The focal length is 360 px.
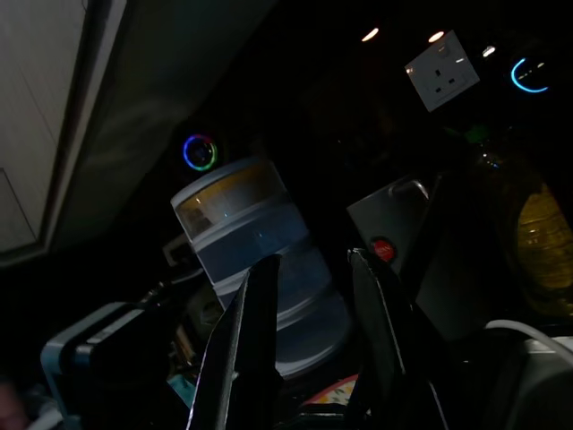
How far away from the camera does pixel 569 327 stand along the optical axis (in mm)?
418

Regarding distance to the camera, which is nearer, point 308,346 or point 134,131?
point 308,346

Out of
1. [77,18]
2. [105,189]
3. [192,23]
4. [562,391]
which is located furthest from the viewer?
[105,189]

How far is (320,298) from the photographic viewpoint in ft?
2.14

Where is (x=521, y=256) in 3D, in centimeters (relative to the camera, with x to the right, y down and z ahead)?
(30.6, 6.1, 46.5)

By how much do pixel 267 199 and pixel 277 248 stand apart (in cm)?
8.8

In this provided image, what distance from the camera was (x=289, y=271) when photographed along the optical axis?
2.081 feet

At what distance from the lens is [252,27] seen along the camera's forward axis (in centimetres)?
62.5

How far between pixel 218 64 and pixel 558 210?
0.58 meters

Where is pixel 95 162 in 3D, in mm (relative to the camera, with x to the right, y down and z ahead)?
(-401, -99, 767)

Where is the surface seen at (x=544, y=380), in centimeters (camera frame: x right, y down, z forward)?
(28.8, 19.0, 39.9)

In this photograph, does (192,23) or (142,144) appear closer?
(192,23)

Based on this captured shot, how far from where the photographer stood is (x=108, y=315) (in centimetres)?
18.5

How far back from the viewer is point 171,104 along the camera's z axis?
71.7 cm

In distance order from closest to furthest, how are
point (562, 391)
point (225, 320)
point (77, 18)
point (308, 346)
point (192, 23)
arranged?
point (225, 320) → point (562, 391) → point (77, 18) → point (192, 23) → point (308, 346)

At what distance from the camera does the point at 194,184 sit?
25.53 inches

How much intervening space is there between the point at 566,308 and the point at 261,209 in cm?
44.6

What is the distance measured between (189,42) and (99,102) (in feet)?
0.56

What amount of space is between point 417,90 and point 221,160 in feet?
1.15

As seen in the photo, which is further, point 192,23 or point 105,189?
point 105,189

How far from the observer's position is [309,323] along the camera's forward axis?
2.082 feet

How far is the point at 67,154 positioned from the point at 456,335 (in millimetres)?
737

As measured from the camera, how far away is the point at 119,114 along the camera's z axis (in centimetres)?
64.4
